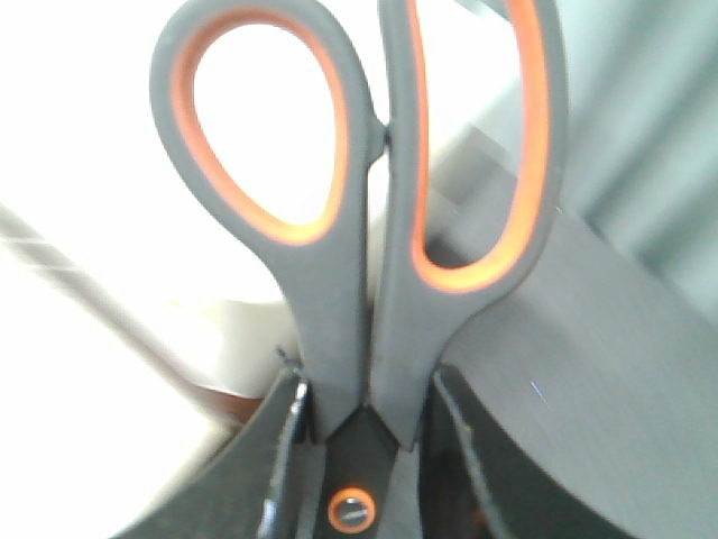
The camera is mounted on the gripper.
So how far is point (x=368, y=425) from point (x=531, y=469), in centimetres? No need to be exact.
About 4 cm
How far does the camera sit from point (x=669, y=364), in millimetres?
About 562 mm
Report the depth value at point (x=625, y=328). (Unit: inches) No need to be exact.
About 23 in
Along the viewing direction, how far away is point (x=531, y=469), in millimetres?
About 75 mm
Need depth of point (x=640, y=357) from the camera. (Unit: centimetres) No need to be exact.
About 56 cm
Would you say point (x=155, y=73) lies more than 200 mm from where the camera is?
No
